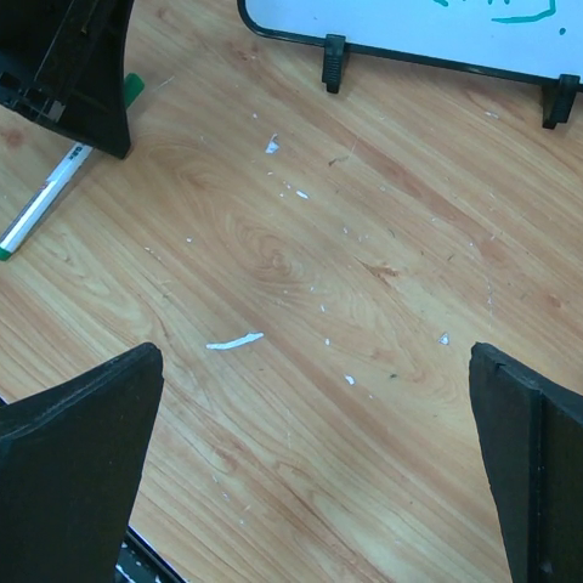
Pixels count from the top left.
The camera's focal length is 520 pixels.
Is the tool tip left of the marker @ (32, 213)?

no

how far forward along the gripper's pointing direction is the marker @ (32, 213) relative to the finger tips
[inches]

6.3 inches

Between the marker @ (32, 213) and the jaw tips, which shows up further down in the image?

the jaw tips

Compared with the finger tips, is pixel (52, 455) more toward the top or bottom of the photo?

bottom

